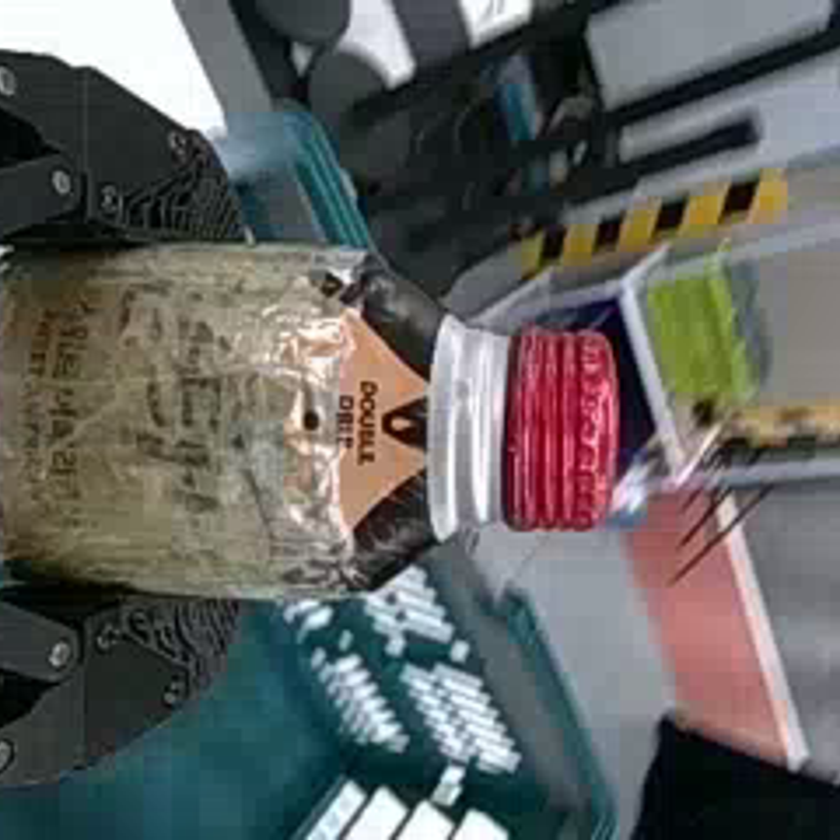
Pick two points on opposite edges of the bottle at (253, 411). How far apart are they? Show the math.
True size ≈ 6.5 cm
Endpoints: (253, 246), (253, 596)
Apparent size = 596 - 246 = 350 px
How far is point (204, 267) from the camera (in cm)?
13.7
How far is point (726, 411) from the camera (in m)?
2.26
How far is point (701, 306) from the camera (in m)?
1.78
